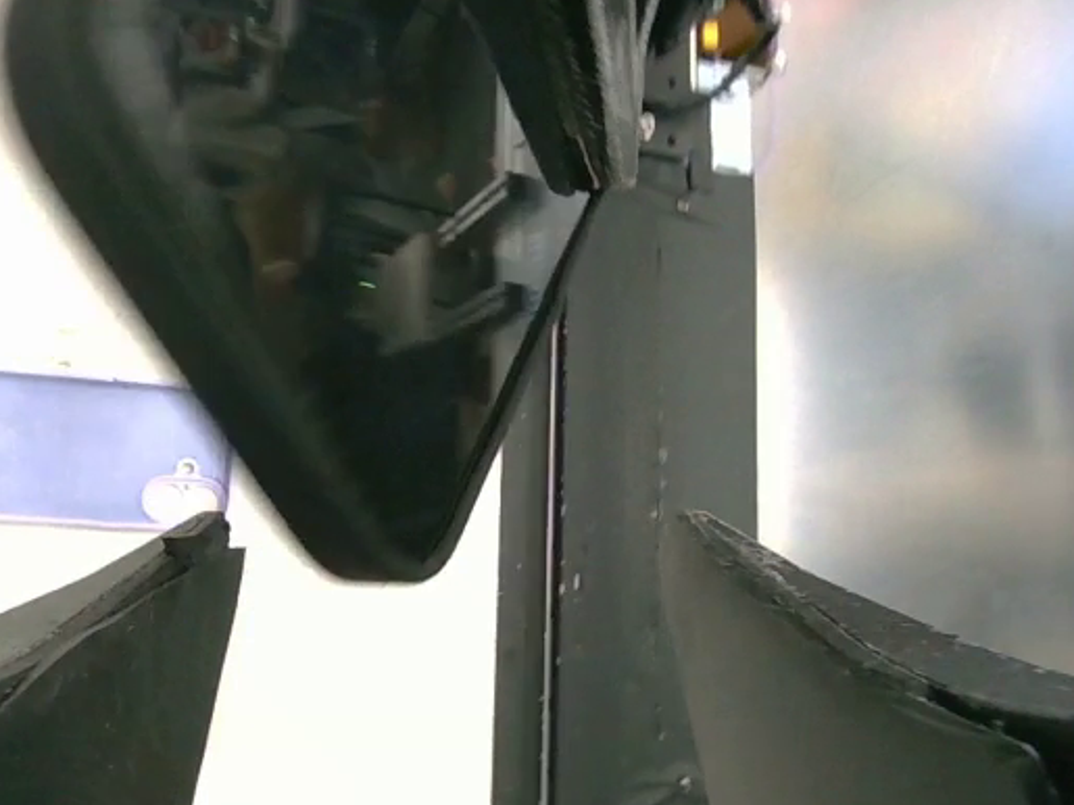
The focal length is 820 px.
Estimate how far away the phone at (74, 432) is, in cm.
41.0
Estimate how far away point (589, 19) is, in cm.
13.7
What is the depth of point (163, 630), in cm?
11.1
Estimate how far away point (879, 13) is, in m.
0.57
